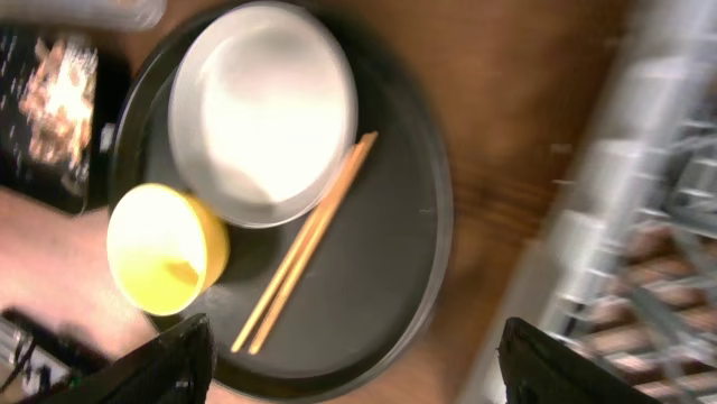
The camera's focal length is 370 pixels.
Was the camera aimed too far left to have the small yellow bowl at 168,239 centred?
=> no
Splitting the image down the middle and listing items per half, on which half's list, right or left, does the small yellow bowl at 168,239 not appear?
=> right
